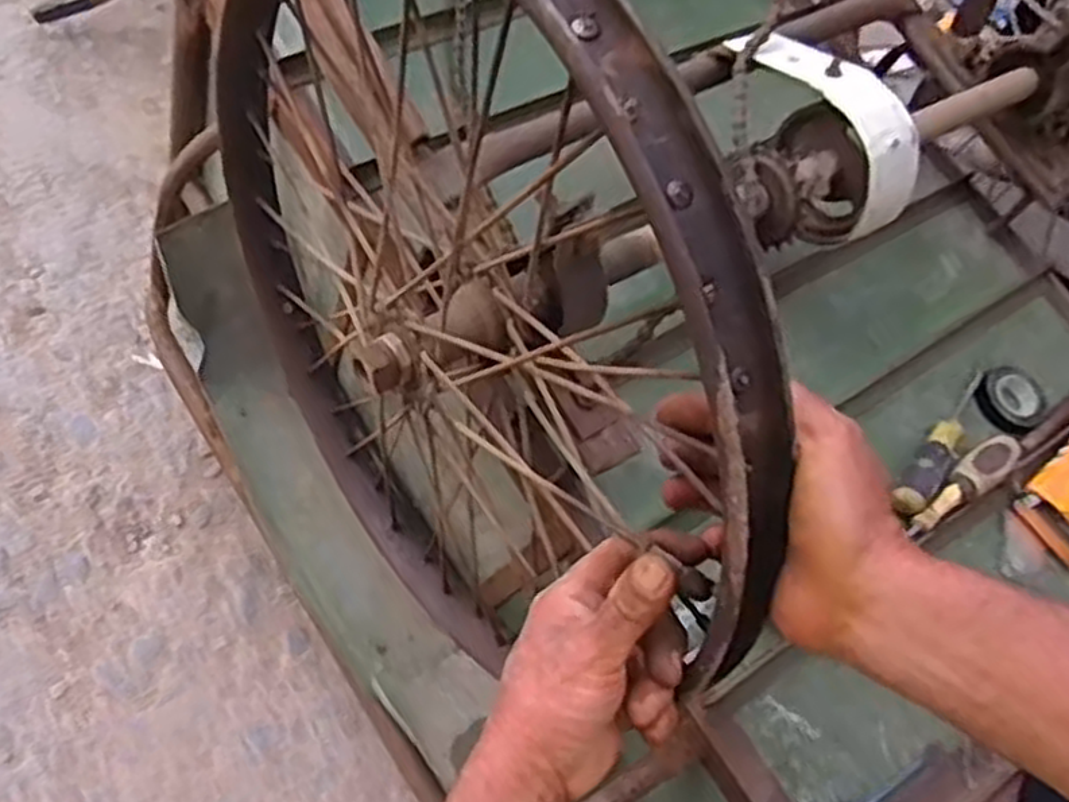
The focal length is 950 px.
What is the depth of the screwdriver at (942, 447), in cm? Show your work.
Opposite edges: (980, 377), (895, 505)
Physical size across the view ≈ 12.8 cm
Size in the image = √((980 - 895)² + (505 - 377)²) = 154 px
Distance from the camera = focal length · physical size / size in the image = 950 · 12.8 / 154 = 79.0 cm
